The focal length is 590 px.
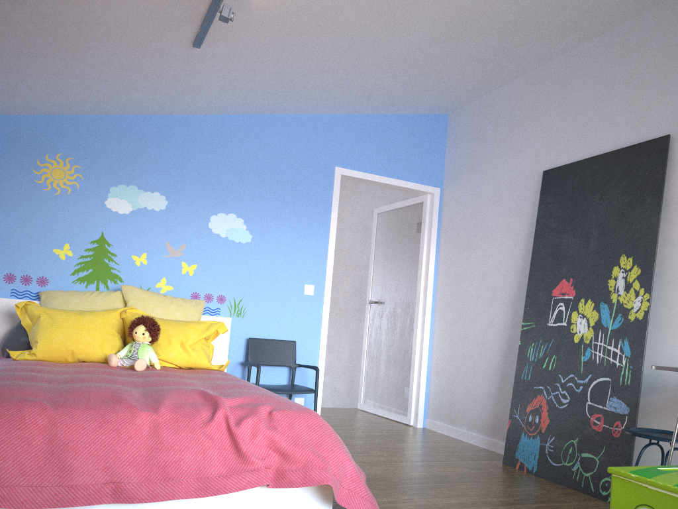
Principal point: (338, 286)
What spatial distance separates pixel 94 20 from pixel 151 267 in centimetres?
187

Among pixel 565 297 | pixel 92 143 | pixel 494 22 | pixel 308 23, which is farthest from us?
pixel 92 143

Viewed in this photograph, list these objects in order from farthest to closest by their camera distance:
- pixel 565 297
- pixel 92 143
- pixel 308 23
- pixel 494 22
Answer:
pixel 92 143, pixel 565 297, pixel 494 22, pixel 308 23

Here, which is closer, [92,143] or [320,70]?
[320,70]

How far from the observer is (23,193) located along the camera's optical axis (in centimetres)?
392

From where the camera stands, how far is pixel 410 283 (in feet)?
17.7

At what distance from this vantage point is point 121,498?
6.73 ft

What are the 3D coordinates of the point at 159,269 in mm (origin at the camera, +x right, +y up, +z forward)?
(-1302, 126, 4261)

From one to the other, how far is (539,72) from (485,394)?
94.9 inches

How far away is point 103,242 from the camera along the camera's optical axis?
13.5 ft

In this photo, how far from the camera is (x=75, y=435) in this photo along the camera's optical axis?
2.06 m

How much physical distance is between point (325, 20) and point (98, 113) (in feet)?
6.32

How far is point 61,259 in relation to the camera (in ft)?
13.1

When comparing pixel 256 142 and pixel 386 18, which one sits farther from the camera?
pixel 256 142

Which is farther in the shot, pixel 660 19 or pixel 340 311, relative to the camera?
pixel 340 311

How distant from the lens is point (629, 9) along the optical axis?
343 centimetres

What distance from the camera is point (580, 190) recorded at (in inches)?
147

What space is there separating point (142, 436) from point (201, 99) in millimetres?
2677

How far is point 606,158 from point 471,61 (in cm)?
112

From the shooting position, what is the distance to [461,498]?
2949 millimetres

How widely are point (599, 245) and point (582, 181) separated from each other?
486 mm

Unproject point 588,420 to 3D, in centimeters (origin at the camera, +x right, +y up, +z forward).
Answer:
(141, -76, 332)

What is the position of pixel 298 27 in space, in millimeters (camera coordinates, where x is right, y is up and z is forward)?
(-216, 1373, 3107)
